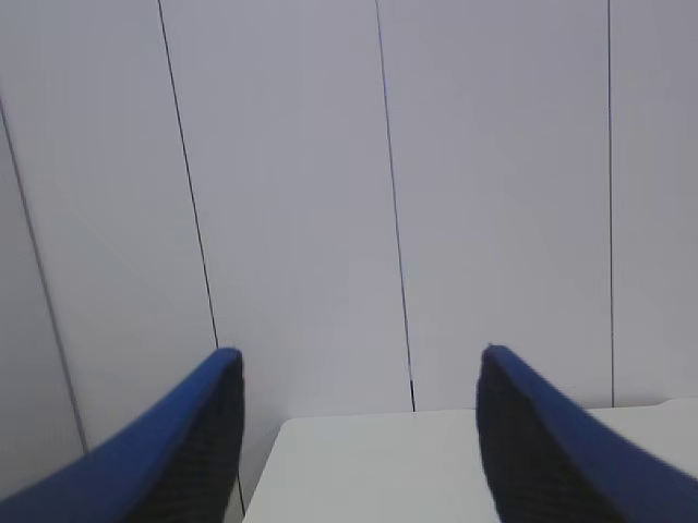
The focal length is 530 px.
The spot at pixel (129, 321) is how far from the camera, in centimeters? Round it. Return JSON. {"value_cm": 113}
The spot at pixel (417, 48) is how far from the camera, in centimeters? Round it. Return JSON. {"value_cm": 96}
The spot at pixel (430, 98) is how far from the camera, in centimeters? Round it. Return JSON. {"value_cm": 98}
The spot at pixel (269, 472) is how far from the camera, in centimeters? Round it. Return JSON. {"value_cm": 98}
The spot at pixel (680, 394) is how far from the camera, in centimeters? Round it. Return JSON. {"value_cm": 108}
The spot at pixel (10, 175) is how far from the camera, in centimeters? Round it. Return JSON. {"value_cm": 105}
